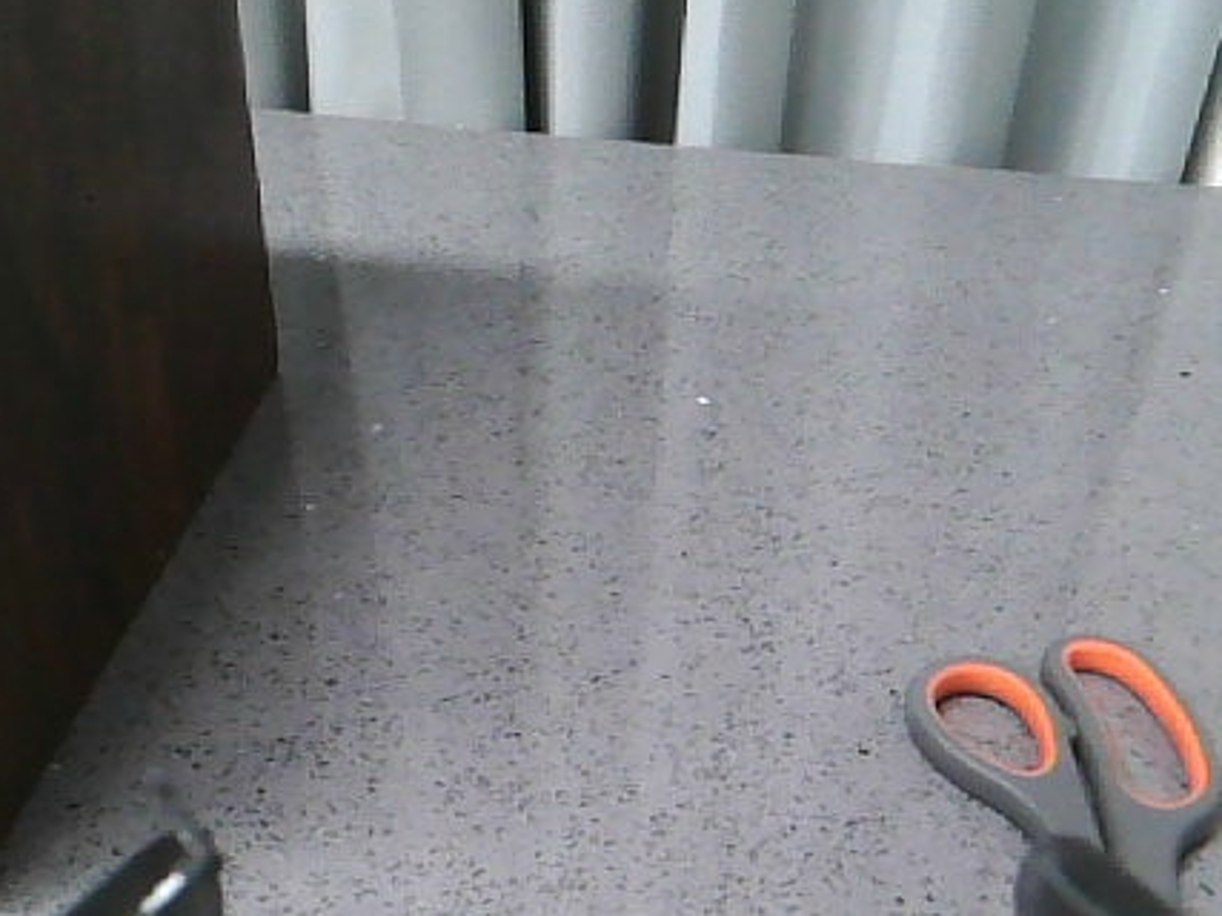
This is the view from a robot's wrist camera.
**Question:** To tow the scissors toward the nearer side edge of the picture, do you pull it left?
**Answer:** No

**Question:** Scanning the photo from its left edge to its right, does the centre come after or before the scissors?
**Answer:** Before

